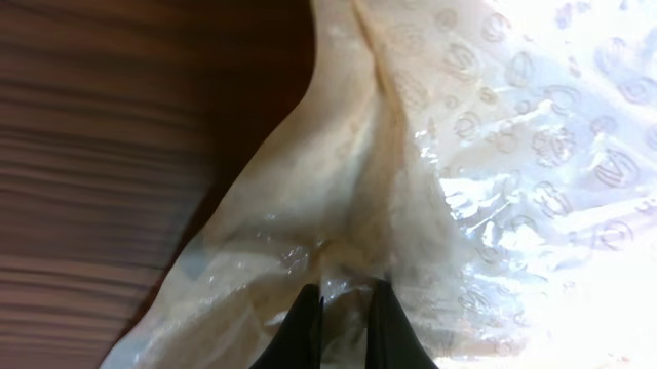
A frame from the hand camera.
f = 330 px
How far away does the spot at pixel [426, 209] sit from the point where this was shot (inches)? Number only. 3.3
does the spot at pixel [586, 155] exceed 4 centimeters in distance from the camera yes
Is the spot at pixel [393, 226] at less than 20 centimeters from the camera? yes
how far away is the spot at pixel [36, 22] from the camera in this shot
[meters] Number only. 0.071
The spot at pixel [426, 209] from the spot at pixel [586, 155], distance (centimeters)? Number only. 4.2
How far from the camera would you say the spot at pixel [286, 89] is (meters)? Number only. 0.080
